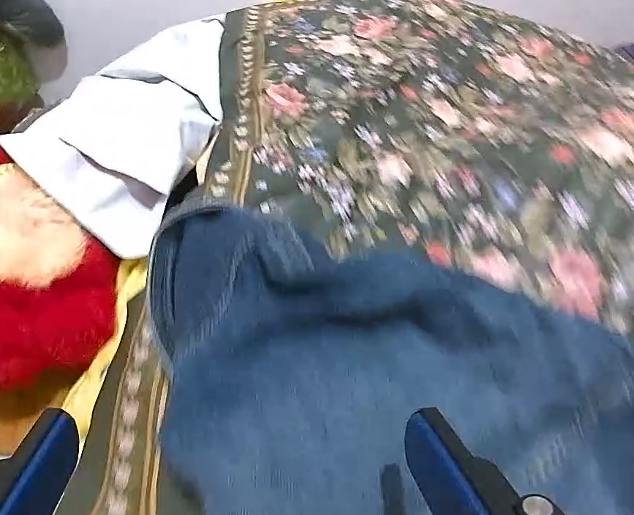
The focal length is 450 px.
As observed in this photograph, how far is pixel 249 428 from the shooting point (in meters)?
0.158

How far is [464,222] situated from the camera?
13.58 inches

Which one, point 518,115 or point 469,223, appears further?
point 518,115

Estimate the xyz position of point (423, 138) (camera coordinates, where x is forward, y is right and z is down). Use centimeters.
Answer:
(45.1, 11.3, -12.4)

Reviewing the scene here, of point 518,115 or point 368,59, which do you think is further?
point 368,59

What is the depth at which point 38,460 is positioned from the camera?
0.242ft

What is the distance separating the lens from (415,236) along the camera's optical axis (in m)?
0.343

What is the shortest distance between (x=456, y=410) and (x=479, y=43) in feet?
1.909

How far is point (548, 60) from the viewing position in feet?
1.869

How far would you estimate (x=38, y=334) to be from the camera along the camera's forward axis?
301mm

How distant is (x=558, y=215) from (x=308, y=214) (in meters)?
0.204

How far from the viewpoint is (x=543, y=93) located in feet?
1.718

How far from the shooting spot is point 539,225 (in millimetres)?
329

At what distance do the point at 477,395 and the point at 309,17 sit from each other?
1.910 ft

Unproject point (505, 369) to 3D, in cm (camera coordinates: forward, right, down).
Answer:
(19.0, 8.8, 4.9)

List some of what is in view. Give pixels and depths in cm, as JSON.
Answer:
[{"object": "bed", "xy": [495, 129], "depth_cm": 43.0}, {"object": "white cloth", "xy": [131, 150], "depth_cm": 42.3}, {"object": "red plush toy", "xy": [6, 275], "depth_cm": 30.1}, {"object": "jeans", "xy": [386, 376], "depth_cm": 17.5}]

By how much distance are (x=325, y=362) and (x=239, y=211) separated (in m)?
0.078

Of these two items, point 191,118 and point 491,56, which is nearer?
point 191,118
